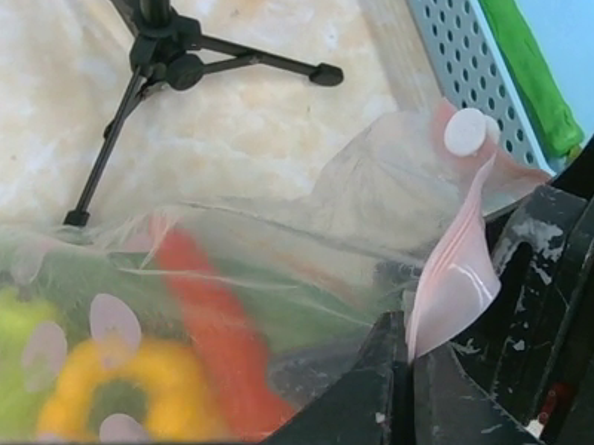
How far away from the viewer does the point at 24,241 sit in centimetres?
35.3

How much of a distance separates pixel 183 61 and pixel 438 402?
0.30m

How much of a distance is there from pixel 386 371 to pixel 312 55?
14.53 inches

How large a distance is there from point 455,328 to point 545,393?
40mm

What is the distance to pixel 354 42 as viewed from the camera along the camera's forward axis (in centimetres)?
45.7

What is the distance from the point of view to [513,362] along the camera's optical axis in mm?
145

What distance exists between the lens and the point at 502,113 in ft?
1.26

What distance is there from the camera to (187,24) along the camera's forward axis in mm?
362

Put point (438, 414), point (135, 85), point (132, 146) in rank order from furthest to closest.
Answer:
point (132, 146) > point (135, 85) > point (438, 414)

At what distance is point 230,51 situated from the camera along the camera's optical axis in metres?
0.39

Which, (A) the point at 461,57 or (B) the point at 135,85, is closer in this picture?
(B) the point at 135,85

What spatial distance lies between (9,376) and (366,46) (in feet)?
0.98

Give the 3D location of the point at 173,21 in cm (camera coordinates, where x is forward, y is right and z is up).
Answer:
(35.5, -6.3, 10.5)

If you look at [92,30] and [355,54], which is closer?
[92,30]

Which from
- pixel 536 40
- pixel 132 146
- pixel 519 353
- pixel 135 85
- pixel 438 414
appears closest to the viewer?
pixel 438 414

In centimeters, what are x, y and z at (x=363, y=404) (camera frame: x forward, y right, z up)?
(9.2, 1.0, -2.7)

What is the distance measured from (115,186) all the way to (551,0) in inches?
14.31

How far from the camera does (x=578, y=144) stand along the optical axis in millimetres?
427

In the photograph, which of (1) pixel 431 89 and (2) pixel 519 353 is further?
(1) pixel 431 89

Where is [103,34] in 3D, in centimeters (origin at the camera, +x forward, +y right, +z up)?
(42.5, -11.6, 11.5)

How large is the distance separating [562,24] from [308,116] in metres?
0.23

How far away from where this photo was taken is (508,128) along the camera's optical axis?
1.246 ft

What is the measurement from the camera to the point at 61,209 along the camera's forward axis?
15.22 inches
